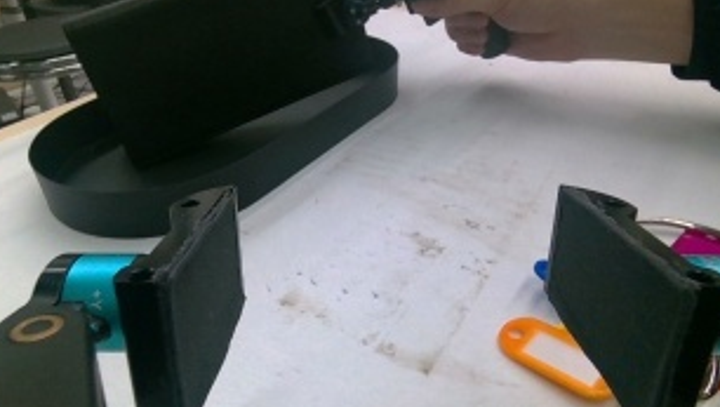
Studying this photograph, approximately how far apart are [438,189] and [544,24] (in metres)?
0.156

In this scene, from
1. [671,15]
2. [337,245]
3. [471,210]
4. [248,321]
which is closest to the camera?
[248,321]

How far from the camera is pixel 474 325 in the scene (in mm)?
215

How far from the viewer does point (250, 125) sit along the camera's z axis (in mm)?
388

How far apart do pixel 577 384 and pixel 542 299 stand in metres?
0.050

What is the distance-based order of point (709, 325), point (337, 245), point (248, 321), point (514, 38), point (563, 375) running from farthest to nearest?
point (514, 38) → point (337, 245) → point (248, 321) → point (563, 375) → point (709, 325)

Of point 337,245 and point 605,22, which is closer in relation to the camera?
point 337,245

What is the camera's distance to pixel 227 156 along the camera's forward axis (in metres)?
0.347

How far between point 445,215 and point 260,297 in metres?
0.112

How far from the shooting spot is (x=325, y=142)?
0.341 meters

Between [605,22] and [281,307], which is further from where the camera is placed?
[605,22]

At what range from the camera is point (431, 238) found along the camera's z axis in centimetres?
26.5

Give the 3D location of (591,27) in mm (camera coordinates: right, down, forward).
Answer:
(160, -122, 356)

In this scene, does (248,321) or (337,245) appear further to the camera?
(337,245)

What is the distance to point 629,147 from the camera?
340 millimetres

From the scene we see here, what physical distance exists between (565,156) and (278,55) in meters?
0.207

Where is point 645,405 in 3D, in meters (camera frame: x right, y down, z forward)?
(0.044, 0.031, 0.078)

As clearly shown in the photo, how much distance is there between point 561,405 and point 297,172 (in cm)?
20.4

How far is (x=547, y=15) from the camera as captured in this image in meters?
0.358

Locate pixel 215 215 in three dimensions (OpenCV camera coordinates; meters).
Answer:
(-0.027, 0.002, 0.095)

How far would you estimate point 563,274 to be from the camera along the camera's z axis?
0.357 ft

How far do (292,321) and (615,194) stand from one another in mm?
199

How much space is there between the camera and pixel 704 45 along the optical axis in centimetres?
33.6
